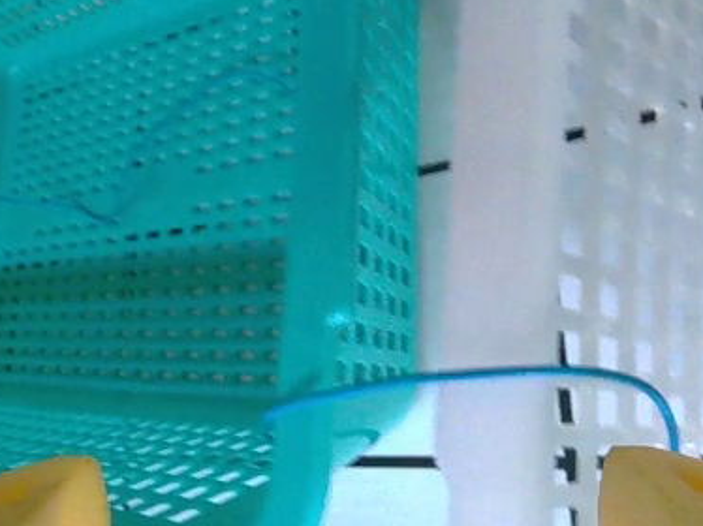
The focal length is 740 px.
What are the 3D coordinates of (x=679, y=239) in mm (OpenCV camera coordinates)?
(74, -5, 170)

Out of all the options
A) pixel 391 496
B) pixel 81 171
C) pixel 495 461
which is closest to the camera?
pixel 495 461

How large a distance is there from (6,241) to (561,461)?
36.2 centimetres

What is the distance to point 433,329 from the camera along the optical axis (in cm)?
25.5

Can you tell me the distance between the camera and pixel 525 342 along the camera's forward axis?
13.1cm

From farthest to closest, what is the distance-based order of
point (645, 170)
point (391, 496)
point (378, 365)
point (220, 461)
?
point (391, 496) > point (220, 461) > point (378, 365) > point (645, 170)

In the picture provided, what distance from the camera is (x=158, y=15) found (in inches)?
14.14

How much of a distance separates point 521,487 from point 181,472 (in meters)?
0.127

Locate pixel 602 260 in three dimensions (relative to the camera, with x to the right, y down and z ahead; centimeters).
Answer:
(4.9, -0.1, 14.7)

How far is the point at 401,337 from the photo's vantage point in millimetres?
234

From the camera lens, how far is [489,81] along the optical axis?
0.139 metres

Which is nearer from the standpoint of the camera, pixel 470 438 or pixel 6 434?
pixel 470 438

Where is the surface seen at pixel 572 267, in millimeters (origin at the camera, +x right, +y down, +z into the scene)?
(41, 1, 140)

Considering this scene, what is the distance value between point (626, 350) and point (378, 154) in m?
0.099

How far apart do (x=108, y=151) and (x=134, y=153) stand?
2.2 centimetres

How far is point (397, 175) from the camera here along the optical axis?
0.238m

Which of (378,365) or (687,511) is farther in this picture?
(378,365)

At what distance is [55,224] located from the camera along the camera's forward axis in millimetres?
386

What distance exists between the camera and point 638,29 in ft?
0.529

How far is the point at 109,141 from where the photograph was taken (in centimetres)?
37.2

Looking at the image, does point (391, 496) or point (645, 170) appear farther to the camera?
point (391, 496)

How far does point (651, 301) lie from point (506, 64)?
0.198 feet

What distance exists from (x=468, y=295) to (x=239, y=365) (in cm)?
17.9
